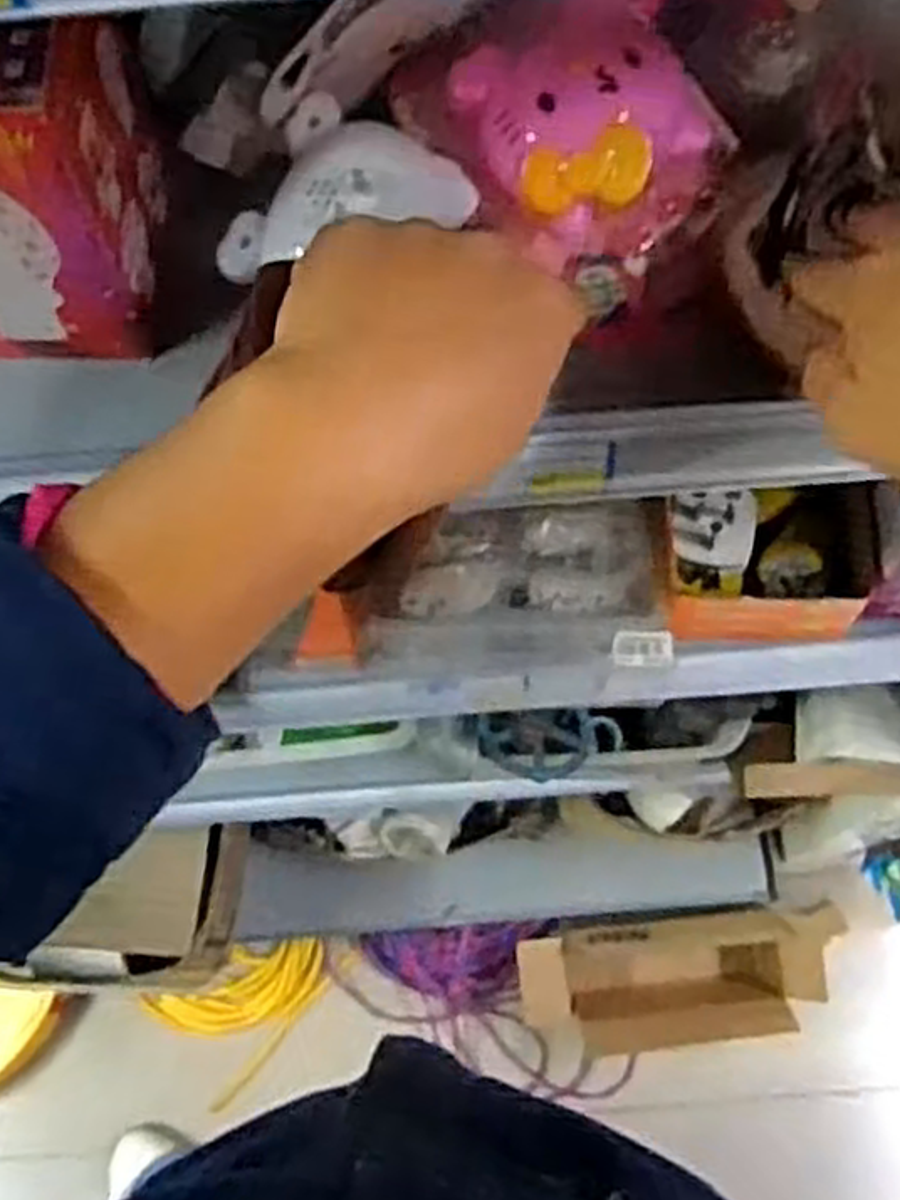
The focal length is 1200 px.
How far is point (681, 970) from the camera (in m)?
1.246
